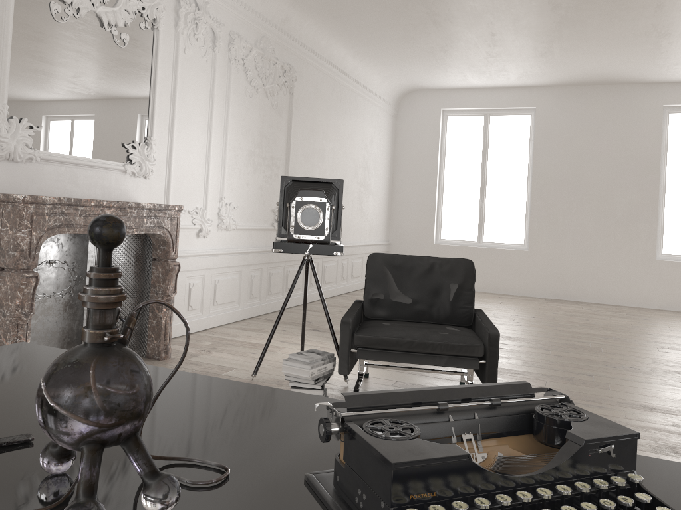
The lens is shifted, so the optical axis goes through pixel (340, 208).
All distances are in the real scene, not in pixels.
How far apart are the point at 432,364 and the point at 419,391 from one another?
2.93m

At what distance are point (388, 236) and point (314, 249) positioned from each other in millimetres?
7464

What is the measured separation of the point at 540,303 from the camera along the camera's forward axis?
31.7ft

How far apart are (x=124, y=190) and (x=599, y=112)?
850 centimetres

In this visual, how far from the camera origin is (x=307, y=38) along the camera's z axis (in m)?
7.74

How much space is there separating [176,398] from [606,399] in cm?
412

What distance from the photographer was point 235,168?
6.36 metres

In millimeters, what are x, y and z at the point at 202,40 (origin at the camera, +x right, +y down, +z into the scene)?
(-1333, -1624, 5679)

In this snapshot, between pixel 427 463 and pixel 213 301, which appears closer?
pixel 427 463

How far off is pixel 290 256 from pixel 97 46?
385cm

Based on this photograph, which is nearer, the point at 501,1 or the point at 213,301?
the point at 213,301

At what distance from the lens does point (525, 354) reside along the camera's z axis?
224 inches

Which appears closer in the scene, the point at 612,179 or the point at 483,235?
the point at 612,179

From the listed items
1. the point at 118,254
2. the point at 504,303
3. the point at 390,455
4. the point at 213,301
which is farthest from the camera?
the point at 504,303

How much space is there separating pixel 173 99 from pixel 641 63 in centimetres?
713

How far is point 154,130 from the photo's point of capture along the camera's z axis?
5.08 meters

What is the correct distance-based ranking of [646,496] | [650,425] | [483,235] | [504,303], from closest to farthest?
[646,496] < [650,425] < [504,303] < [483,235]

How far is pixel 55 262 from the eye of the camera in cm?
435

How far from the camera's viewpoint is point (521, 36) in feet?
26.1

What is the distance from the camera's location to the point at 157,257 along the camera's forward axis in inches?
185

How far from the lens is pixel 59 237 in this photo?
4373 millimetres

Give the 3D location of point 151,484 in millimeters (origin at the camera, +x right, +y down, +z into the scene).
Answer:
(-196, 287, 610)

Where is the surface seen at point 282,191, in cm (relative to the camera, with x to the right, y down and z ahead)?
(-46, -13, 468)
